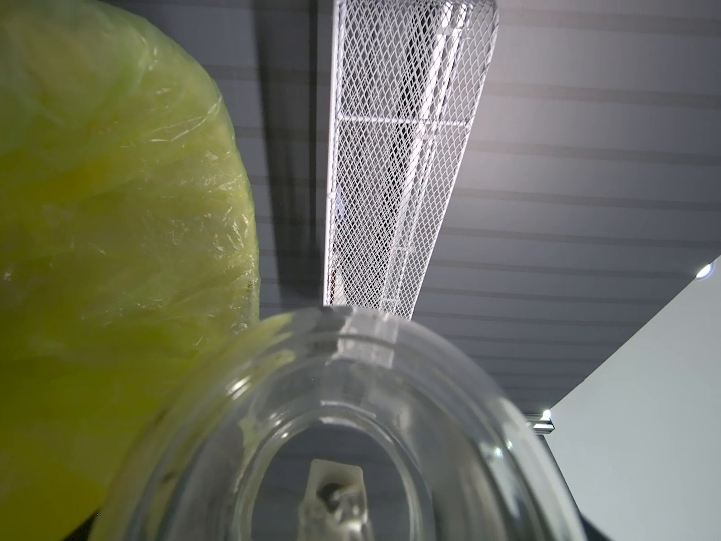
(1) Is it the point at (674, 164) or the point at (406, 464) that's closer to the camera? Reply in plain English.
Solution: The point at (406, 464), it seems.
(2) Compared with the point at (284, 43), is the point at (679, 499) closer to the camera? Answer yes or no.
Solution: no
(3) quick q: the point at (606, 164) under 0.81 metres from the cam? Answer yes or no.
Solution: yes
